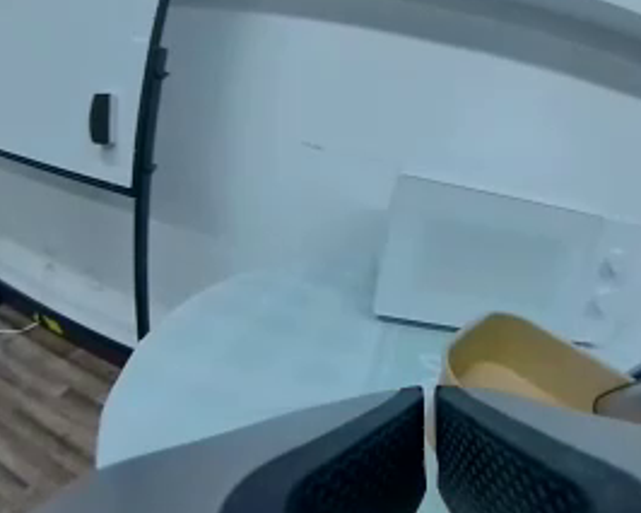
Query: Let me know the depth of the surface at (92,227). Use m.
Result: Somewhere near 1.289 m.
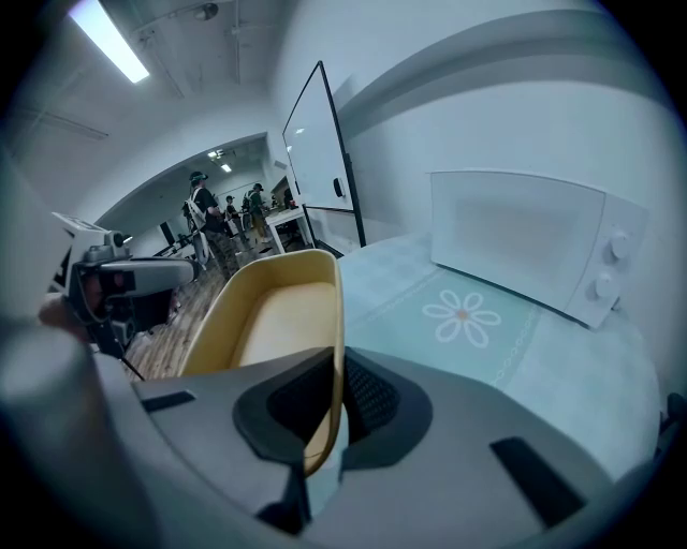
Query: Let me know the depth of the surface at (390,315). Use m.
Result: Somewhere near 0.333 m.
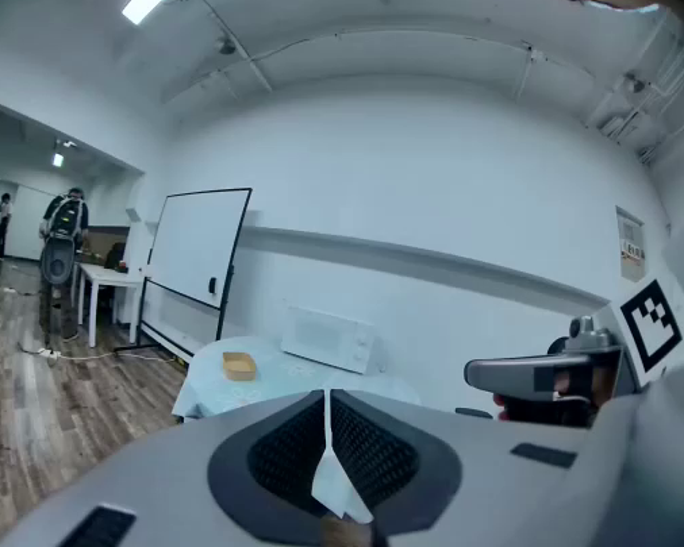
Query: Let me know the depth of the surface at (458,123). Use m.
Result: Somewhere near 1.208 m.
